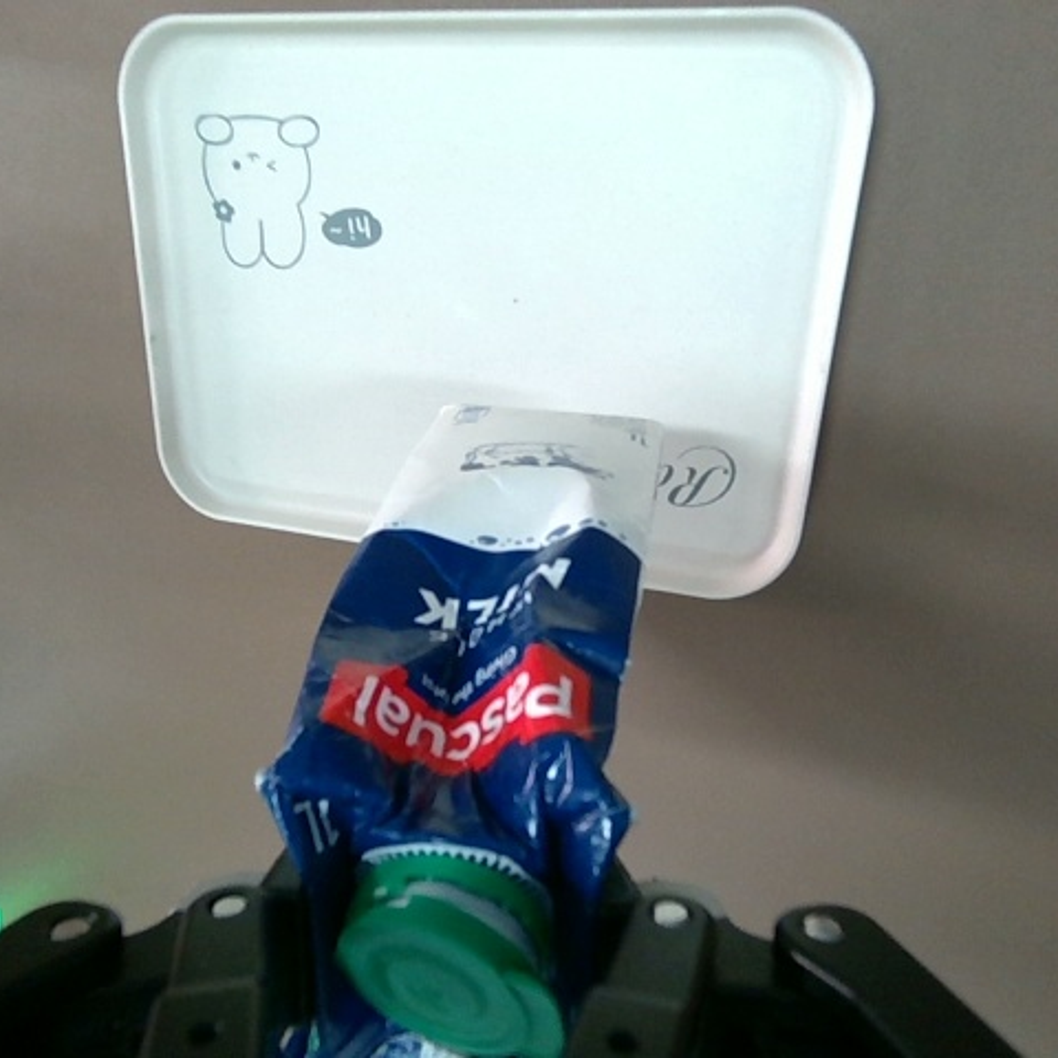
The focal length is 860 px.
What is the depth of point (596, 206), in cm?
33.6
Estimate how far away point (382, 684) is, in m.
0.146
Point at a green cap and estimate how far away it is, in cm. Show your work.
Pixel: (448, 937)
Edges: (348, 917), (545, 983)
Size in the image = √((545 - 348)² + (983 - 917)²) = 208 px
Actual size ≈ 2.9 cm
Depth = focal length × actual size / size in the image = 860 × 2.9 / 208 = 12.0 cm
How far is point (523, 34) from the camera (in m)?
0.322
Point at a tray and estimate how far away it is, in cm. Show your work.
Pixel: (408, 214)
Edges: (142, 303), (838, 303)
Size in the image = 838 - 142 = 696 px
Actual size ≈ 31.0 cm
Depth = focal length × actual size / size in the image = 860 × 31.0 / 696 = 38.3 cm
